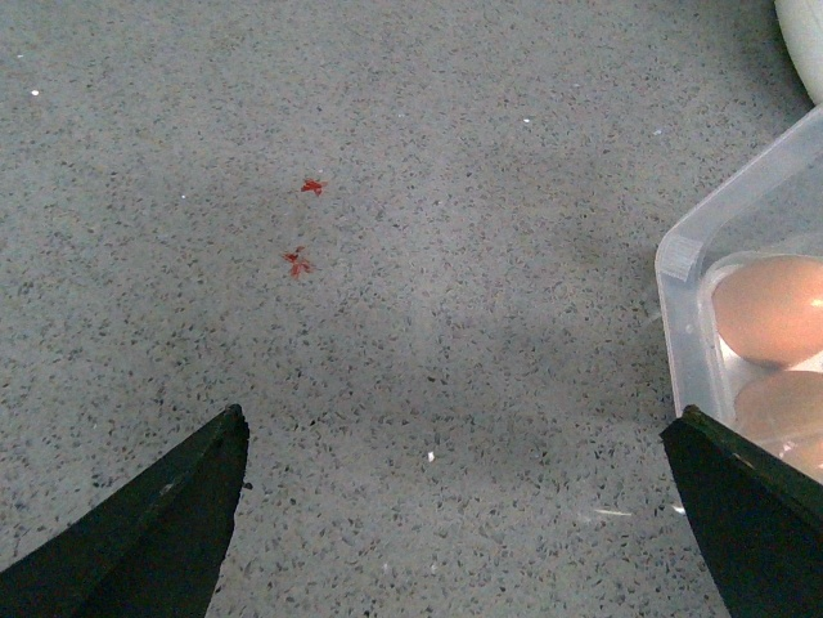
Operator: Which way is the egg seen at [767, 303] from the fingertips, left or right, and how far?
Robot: right: 0.120 meters
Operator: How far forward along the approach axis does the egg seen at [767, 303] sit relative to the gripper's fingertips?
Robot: 0.083 meters
